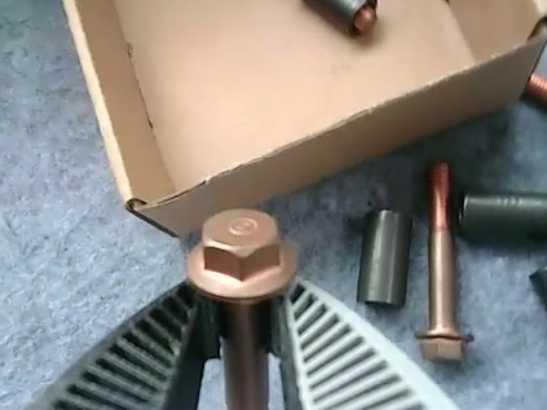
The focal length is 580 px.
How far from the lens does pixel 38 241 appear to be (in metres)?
0.260

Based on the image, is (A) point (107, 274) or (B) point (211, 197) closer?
(B) point (211, 197)

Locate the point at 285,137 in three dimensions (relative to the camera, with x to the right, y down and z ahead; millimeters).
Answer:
(5, -29, 247)

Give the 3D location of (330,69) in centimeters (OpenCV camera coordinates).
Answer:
(2.5, -5.9, 25.1)

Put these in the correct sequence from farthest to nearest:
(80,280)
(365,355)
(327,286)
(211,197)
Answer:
1. (80,280)
2. (327,286)
3. (211,197)
4. (365,355)

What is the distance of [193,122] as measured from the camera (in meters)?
0.258

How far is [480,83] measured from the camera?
0.201 m

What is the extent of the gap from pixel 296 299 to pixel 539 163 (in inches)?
6.21

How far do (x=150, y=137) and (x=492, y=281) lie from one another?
0.491 ft

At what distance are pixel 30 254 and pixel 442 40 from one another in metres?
0.201

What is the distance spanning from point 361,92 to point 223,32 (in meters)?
0.071

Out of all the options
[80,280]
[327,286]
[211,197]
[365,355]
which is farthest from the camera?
[80,280]

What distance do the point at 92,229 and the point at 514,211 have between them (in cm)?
17.2

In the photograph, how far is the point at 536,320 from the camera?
21.5 cm

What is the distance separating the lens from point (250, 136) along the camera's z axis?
25.0cm

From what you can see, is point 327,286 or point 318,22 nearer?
point 327,286

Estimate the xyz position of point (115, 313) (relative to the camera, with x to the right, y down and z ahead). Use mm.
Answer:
(-66, 46, 244)

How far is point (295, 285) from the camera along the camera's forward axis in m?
0.113

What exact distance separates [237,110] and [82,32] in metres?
0.071

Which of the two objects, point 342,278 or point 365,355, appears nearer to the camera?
point 365,355

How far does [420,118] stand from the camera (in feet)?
0.700

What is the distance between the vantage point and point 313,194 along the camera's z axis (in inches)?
9.52

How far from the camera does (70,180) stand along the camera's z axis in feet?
0.869
